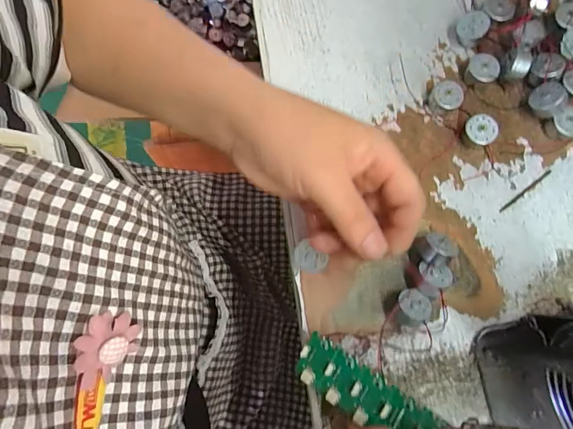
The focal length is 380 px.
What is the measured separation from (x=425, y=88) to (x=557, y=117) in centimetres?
9.8

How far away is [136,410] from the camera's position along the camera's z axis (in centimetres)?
21.1

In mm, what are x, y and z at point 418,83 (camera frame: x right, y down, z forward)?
(106, -105, 304)

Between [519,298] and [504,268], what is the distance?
0.02m

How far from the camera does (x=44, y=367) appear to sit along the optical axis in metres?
0.17

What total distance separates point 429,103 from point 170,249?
225mm

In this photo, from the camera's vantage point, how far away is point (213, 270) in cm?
39.2

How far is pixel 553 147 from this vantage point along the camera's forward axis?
0.964 feet

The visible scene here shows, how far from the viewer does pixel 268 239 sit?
1.455 feet

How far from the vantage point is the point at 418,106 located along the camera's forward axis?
301 millimetres

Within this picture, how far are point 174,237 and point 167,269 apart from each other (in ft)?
0.08

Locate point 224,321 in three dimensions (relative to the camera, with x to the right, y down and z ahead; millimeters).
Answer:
(-60, 102, 363)

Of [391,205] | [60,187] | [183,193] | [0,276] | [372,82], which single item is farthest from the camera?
[183,193]

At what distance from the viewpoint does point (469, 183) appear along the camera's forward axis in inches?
11.36

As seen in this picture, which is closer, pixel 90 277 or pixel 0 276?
pixel 0 276

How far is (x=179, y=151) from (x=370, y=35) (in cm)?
46.1

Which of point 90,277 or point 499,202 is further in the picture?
point 499,202

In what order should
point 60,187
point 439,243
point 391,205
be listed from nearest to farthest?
point 60,187
point 391,205
point 439,243

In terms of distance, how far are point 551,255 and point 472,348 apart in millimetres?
91

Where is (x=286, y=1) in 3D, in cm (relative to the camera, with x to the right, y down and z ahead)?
(0.0, -18.2, 32.4)

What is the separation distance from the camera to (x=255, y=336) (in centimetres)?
46.4

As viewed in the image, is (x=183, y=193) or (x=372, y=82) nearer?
(x=372, y=82)

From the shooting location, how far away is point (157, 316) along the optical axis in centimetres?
22.9
